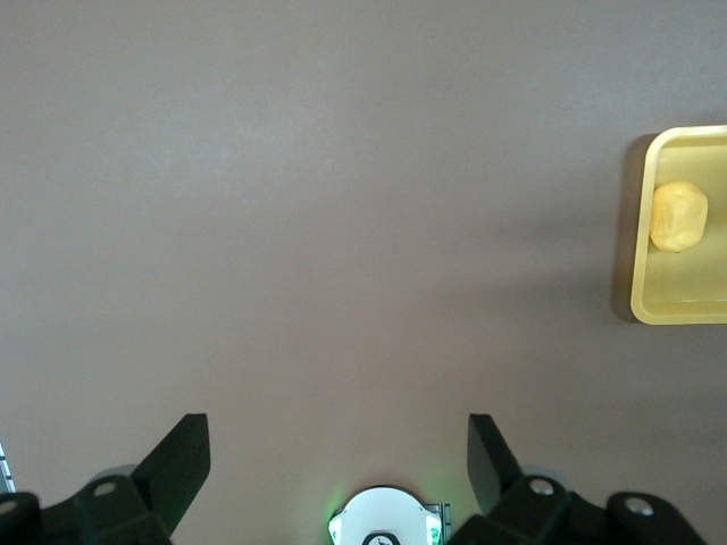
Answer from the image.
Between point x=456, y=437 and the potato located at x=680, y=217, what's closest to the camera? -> The potato located at x=680, y=217
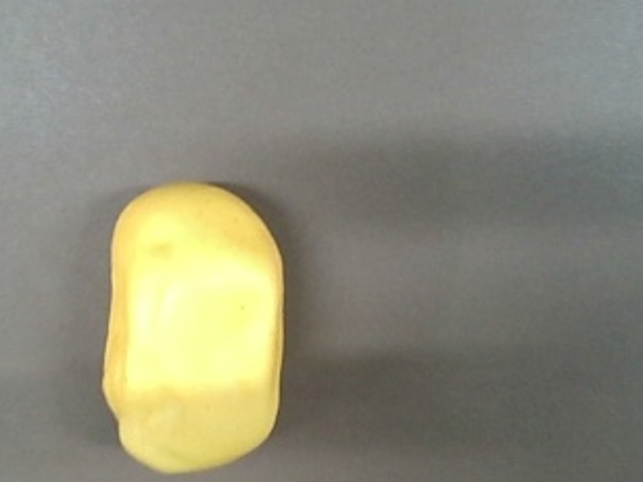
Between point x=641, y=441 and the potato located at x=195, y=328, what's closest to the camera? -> The potato located at x=195, y=328
